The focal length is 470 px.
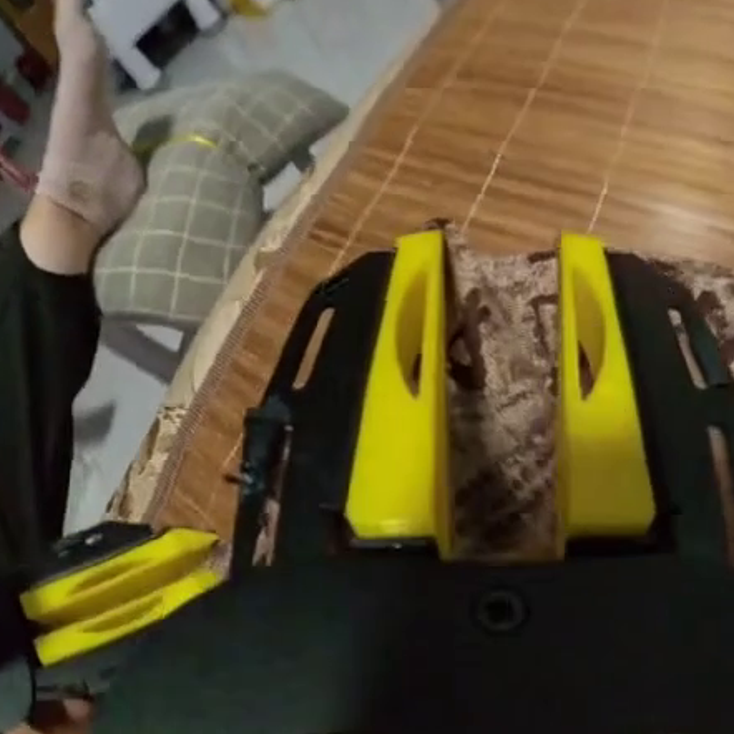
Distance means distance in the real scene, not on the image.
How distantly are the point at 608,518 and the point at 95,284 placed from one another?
0.528m

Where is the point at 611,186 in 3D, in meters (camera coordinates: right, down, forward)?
(0.134, -0.099, 0.221)

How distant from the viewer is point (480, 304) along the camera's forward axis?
224 millimetres

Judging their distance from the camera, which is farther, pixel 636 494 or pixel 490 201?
pixel 490 201

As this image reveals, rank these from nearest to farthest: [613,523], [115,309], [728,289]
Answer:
[613,523] → [728,289] → [115,309]

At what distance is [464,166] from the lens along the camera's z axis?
268 millimetres

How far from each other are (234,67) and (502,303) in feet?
6.354

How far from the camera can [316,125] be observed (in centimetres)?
57.1

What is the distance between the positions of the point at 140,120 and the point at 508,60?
0.542 meters

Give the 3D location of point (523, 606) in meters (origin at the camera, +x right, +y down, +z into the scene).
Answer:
(0.016, 0.029, 0.051)

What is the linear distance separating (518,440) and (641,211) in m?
0.140

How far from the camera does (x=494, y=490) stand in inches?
7.91

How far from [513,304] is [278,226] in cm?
18.4

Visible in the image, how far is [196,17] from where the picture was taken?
1.749 metres

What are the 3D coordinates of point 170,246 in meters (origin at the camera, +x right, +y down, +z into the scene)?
(-0.202, -0.109, 0.453)

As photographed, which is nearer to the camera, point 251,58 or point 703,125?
point 703,125

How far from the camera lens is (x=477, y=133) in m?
0.271

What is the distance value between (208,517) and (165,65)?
235.9cm

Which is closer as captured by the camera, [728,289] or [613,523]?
[613,523]

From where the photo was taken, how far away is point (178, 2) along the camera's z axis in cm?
167.4

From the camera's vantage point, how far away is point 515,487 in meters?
0.198

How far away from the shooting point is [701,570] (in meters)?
0.046

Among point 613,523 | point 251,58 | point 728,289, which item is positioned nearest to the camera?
point 613,523
